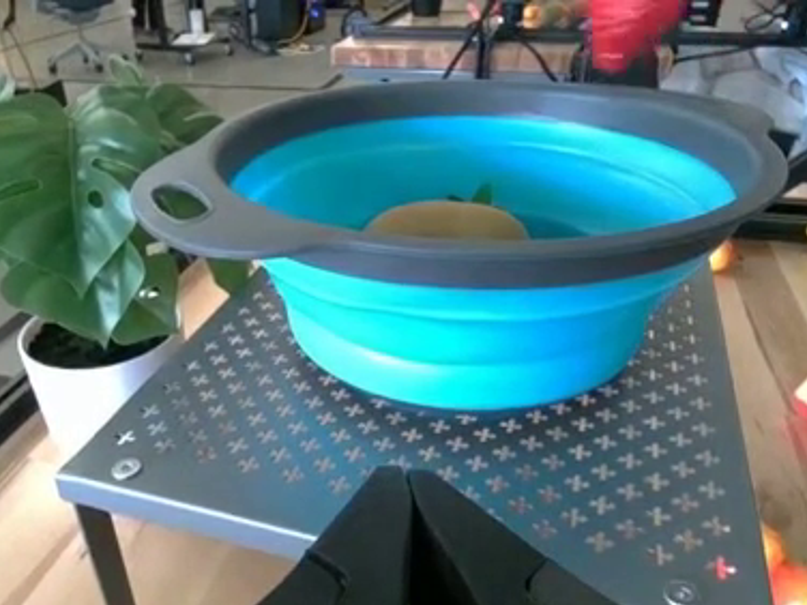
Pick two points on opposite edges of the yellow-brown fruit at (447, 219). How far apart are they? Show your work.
Actual size ≈ 5.5 cm
Endpoints: (379, 214), (523, 225)
Apparent size = √((523 − 379)² + (225 − 214)²) = 144 px
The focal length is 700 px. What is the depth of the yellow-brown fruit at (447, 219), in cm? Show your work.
Depth = focal length × actual size / apparent size = 700 × 5.5 / 144 = 26.7 cm
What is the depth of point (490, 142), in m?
0.323
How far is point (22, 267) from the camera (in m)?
0.283
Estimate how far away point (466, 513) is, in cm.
8.8
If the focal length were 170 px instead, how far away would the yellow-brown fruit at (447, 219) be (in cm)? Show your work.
Depth = focal length × actual size / apparent size = 170 × 5.5 / 144 = 6.5 cm
